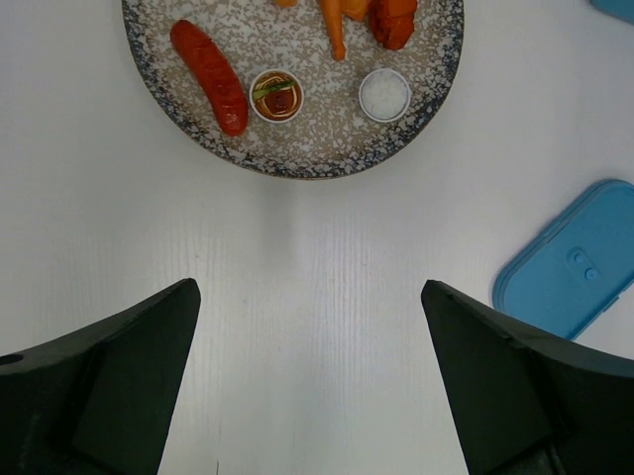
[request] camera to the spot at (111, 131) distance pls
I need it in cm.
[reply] 31.3 centimeters.
